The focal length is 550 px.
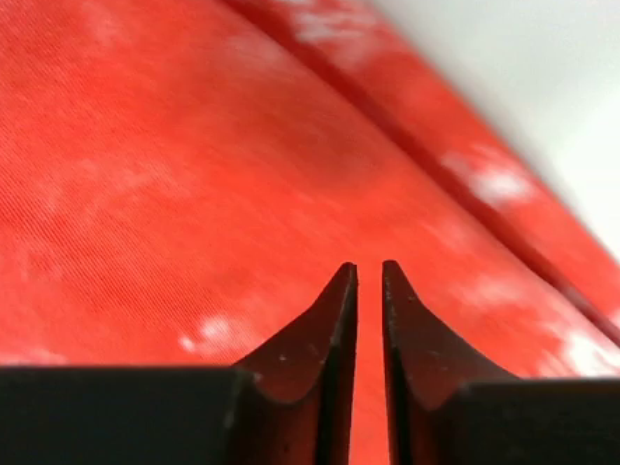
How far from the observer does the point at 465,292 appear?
0.638 ft

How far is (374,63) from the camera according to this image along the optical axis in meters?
0.16

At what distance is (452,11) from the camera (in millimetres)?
158

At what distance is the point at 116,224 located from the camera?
0.546ft

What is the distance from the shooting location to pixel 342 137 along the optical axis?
0.16m

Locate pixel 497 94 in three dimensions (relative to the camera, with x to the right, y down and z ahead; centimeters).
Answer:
(6.2, -4.5, 17.3)

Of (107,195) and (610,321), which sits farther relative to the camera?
(610,321)

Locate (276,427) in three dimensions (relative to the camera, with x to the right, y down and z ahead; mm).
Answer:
(-3, 16, 46)

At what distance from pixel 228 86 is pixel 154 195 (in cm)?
3.9

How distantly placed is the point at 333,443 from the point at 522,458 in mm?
51

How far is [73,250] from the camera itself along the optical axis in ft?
0.55

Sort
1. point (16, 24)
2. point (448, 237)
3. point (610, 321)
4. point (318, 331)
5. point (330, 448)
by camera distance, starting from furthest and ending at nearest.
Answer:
point (610, 321) → point (448, 237) → point (16, 24) → point (318, 331) → point (330, 448)

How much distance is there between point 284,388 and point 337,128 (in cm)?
10.1

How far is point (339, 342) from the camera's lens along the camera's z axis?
3.68 inches

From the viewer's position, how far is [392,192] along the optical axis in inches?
6.70

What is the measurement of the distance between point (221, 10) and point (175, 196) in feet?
0.18

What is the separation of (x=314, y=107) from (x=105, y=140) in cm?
5.7

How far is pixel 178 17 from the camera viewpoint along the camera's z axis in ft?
0.45

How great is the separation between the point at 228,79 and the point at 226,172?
0.092 ft

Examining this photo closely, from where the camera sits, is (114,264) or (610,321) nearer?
(114,264)

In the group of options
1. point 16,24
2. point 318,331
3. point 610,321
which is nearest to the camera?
point 318,331

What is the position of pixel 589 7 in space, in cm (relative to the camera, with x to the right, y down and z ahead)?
(8.9, -7.2, 16.2)

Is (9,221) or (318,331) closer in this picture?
(318,331)
